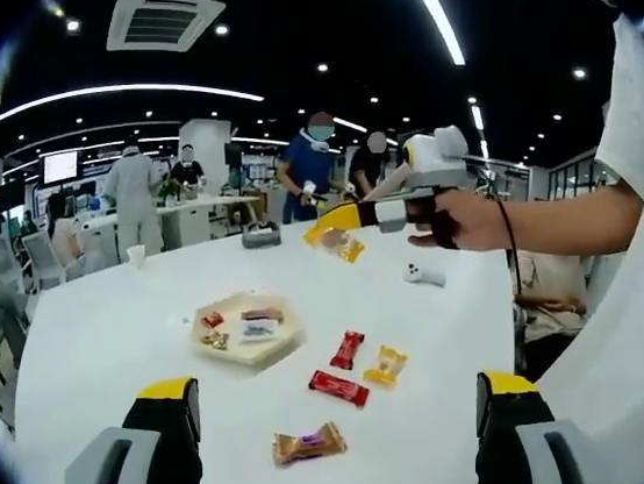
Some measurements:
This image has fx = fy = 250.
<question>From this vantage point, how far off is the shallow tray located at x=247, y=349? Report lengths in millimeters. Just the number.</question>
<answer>359</answer>
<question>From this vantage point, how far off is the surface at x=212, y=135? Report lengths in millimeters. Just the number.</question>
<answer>5075</answer>
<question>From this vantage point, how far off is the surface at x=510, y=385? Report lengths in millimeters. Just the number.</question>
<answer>67</answer>
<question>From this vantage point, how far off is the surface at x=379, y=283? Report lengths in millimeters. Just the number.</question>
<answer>678</answer>
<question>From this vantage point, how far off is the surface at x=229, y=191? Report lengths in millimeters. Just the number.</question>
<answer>3835</answer>
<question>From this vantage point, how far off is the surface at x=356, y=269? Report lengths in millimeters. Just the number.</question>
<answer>776</answer>
